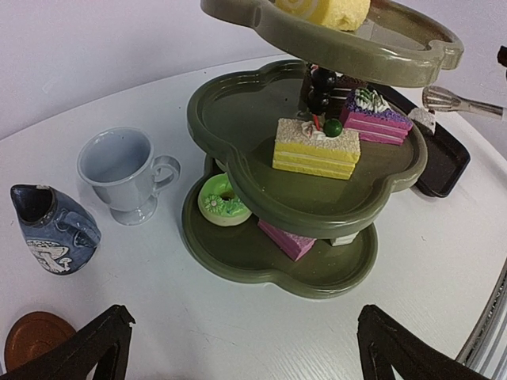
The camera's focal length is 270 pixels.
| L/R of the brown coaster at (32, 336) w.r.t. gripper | left |
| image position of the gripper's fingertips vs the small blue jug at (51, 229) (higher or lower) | lower |
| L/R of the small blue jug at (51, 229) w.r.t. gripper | left |
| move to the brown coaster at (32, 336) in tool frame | left: 23.7 cm / down: 15.0 cm / forward: 4.7 cm |
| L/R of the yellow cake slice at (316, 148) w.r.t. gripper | right |
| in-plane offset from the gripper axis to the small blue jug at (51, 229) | left: 19.7 cm / down: 4.9 cm |
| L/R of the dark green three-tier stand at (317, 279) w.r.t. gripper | right |
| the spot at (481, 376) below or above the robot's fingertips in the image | below |
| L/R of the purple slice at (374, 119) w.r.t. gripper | right |
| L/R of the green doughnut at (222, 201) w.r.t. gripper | left |
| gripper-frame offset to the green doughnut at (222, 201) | left: 2.7 cm / down: 6.1 cm / forward: 21.1 cm |
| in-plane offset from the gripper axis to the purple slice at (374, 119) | right: 12.1 cm / up: 4.6 cm |
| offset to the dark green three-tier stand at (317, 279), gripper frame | right: 8.1 cm / down: 13.0 cm / forward: 15.2 cm |
